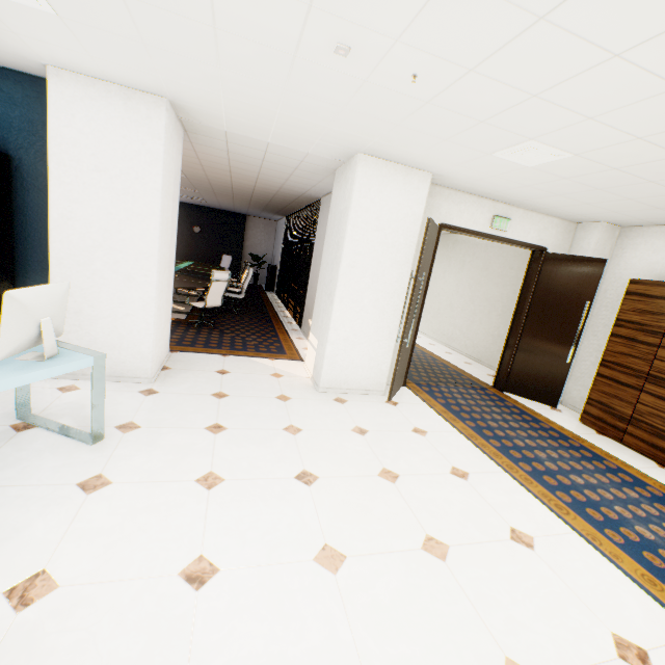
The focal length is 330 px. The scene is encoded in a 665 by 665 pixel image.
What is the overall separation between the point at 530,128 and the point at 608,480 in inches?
140

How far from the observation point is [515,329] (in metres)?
5.72

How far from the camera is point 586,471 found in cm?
362

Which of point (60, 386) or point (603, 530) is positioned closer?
point (603, 530)

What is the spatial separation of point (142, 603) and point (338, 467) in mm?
1651

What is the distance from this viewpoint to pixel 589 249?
5.20 meters

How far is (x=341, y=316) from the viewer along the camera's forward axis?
432 centimetres

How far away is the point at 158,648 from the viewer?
4.76 ft

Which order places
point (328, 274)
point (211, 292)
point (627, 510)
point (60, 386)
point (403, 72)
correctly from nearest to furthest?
1. point (403, 72)
2. point (627, 510)
3. point (60, 386)
4. point (328, 274)
5. point (211, 292)

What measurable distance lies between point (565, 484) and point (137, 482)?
3827mm

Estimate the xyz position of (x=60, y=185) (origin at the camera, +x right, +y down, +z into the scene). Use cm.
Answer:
(-263, -142, 322)

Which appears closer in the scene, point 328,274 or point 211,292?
point 328,274

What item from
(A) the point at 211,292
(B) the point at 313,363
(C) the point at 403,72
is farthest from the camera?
(A) the point at 211,292

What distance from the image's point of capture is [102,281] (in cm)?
351

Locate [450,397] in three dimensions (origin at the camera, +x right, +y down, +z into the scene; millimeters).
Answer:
(1825, 1005, 5145)

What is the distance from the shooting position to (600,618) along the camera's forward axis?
1950mm

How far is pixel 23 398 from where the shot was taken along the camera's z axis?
284 centimetres

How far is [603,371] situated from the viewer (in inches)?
190

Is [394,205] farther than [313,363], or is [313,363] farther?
[313,363]

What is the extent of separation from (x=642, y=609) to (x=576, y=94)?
10.6 feet

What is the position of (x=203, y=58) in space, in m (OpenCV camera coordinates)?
(-0.94, -1.99, 2.41)

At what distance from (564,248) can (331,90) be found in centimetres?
486

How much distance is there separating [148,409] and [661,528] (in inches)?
189
